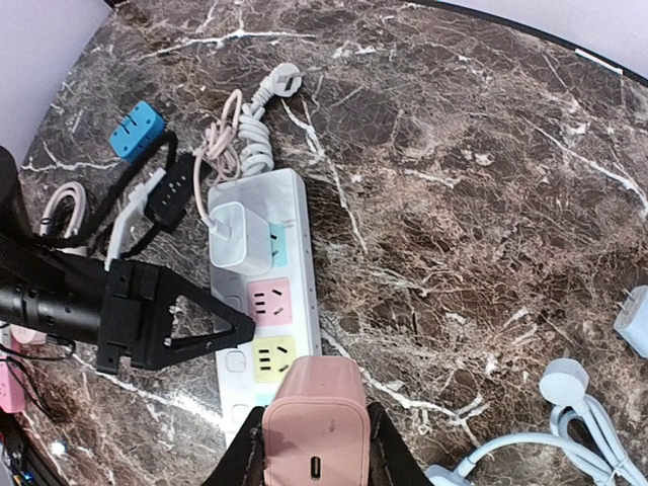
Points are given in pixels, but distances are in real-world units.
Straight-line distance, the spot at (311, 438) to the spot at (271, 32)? Around 39.5 cm, point to point.
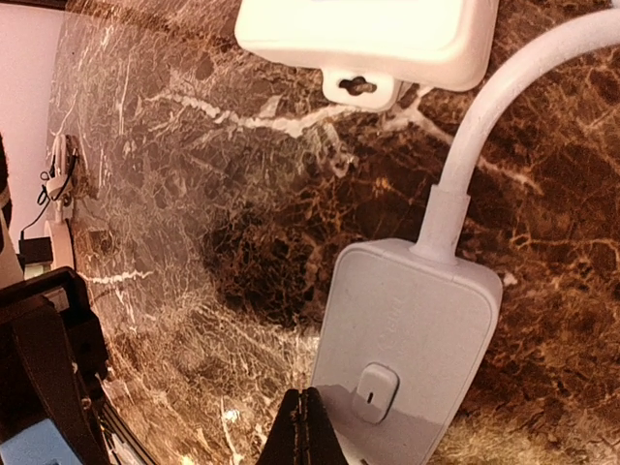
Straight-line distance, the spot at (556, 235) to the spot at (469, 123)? Around 4.0 cm, point to point.
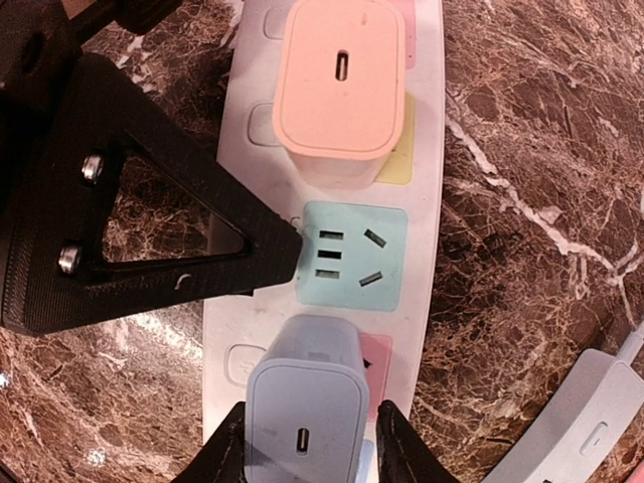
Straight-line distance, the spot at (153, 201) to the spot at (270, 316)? Around 8.0 cm, point to point.
